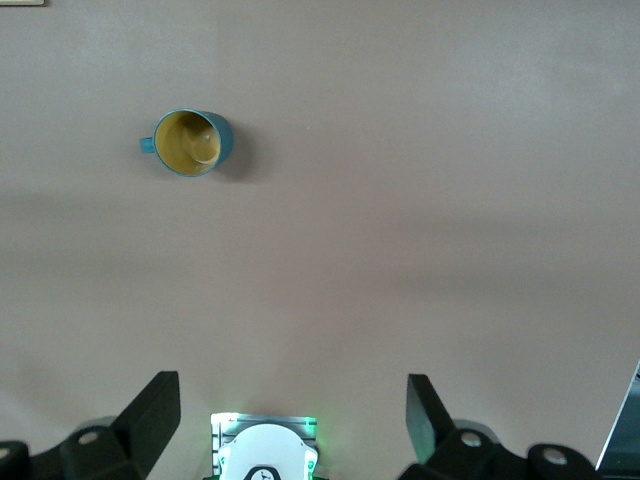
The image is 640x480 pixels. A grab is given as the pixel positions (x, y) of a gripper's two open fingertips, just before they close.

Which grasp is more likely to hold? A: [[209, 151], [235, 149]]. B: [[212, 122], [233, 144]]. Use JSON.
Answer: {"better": "A", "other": "finger_hits_object"}

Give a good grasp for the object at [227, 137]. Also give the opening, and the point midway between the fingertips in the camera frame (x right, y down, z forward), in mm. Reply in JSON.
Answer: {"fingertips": [[207, 137], [239, 133]], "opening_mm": 42, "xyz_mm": [-128, -138, 500]}

